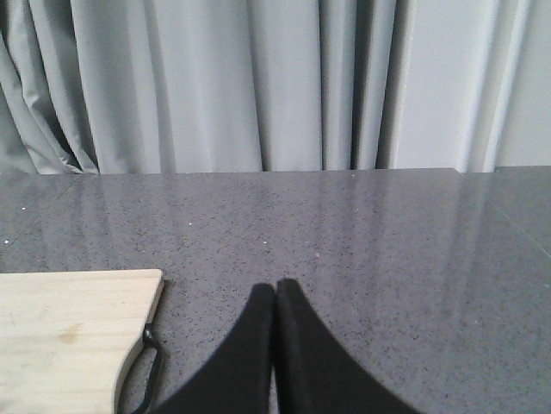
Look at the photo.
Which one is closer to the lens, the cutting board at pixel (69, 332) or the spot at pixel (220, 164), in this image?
cutting board at pixel (69, 332)
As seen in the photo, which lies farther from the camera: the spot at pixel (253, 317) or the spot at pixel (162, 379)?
spot at pixel (162, 379)
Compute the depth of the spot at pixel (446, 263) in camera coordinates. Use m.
0.502
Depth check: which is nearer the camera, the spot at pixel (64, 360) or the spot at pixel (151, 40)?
spot at pixel (64, 360)
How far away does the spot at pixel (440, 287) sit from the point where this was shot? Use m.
0.460
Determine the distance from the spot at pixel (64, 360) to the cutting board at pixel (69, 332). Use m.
0.034
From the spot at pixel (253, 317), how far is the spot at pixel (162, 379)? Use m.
0.304
